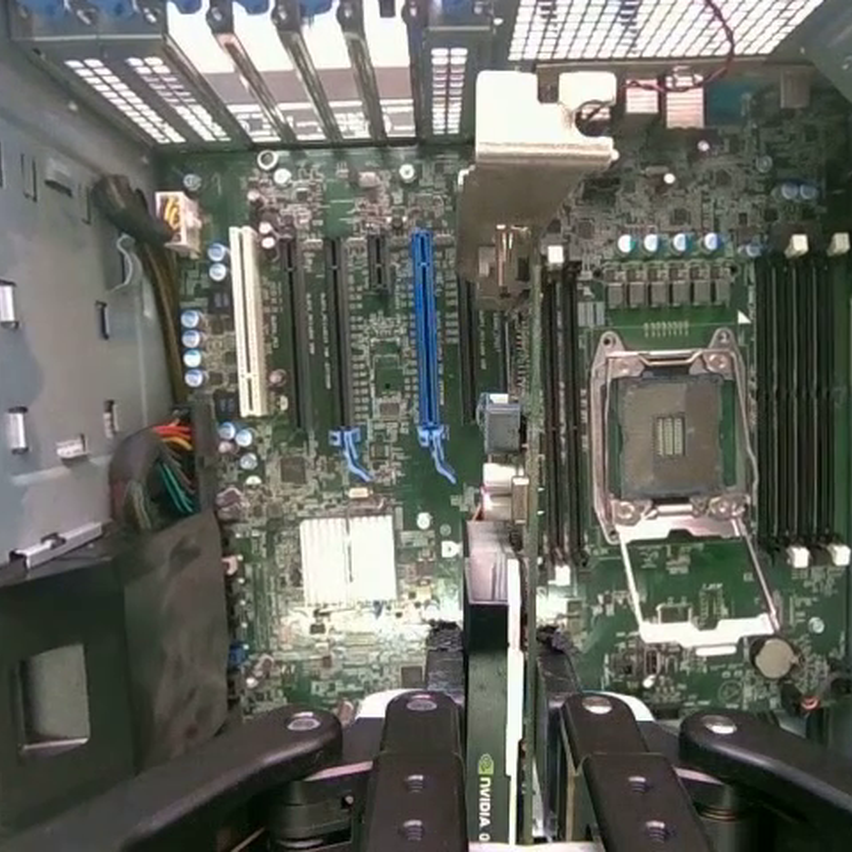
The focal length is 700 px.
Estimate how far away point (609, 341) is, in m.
0.34
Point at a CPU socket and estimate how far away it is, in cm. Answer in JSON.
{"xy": [671, 451], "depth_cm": 34.0}
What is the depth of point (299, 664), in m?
0.34
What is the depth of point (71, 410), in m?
0.24
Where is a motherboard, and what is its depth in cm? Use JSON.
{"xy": [345, 354], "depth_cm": 33.2}
